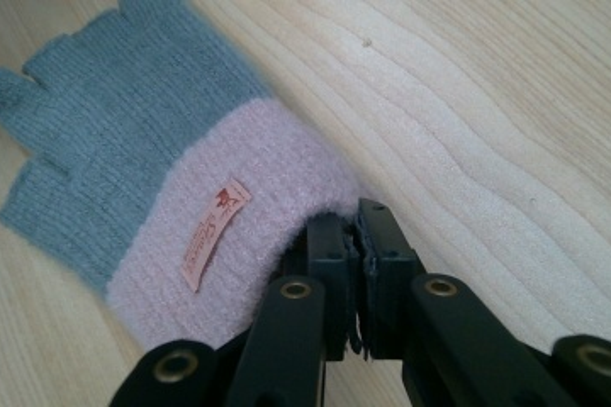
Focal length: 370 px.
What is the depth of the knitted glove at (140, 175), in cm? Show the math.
Real span ≈ 9.6 cm
Edges: (61, 260), (245, 65)
Span in pixels = √((245 - 61)² + (260 - 65)²) = 268 px
Depth = focal length · real span / span in pixels = 370 · 9.6 / 268 = 13.3 cm
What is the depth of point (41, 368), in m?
0.139
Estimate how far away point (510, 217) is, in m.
0.134
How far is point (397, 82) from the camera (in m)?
0.152
